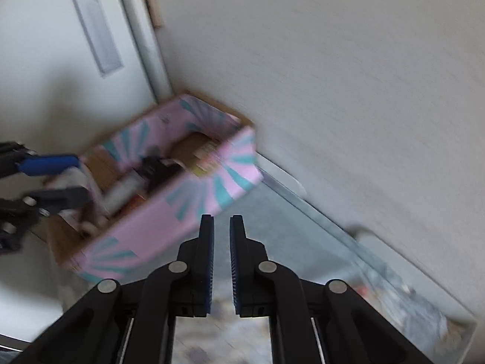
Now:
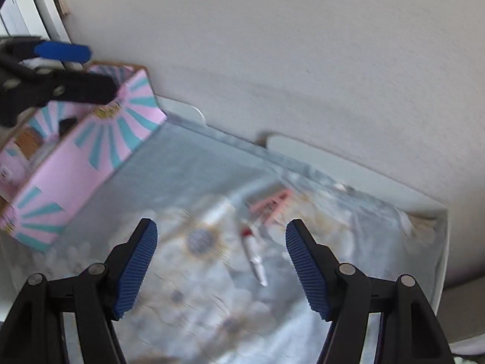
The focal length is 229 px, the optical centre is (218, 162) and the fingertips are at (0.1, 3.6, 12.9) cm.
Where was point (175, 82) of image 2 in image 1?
[281, 146]
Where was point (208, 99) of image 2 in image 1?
[313, 177]
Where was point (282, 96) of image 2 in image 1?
[387, 203]
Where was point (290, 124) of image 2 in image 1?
[386, 230]
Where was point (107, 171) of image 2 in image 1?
[189, 222]
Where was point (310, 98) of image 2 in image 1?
[411, 212]
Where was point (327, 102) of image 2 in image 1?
[424, 220]
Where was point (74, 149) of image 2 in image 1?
[164, 206]
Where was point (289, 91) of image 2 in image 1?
[395, 201]
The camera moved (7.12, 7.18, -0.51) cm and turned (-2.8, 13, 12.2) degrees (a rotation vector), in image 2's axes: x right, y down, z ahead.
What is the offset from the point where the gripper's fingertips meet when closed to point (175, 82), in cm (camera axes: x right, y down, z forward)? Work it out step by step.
Match in image 1: (281, 146)
Lens distortion: too large to triangulate
Depth by eye ~ 31.8 cm
Right of the camera ~ -6.4 cm
Down from the camera ~ -11.9 cm
Offset = (right, down, depth) - fingertips = (-6.4, -11.9, 31.8) - (0.1, 3.6, 12.9) = (-6.5, -15.5, 18.9) cm
Between the fingers? no
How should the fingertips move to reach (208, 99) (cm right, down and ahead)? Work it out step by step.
Match in image 1: (313, 177)
Lens distortion: small
With the camera's turn undone = (313, 177) rotated by (2.8, -13, -12.2) degrees = (257, 151)
Parallax in y = 151 - 99 = 52 px
Pixels from centre = 151 - 162 = -11 px
Depth = (focal length * move down - pixels from centre * move ahead) / parallax = (229 * 7.18 - (-11) * (-0.51)) / 52 = (1644.22 - 5.61) / 52 = 1638.61 / 52 = 31.5 cm
Right of the camera ~ -1.4 cm
Down from the camera ~ -9.1 cm
Offset = (right, down, depth) - fingertips = (-1.4, -9.1, 31.5) - (0.1, 3.6, 12.9) = (-1.5, -12.7, 18.6) cm
Between the fingers? no
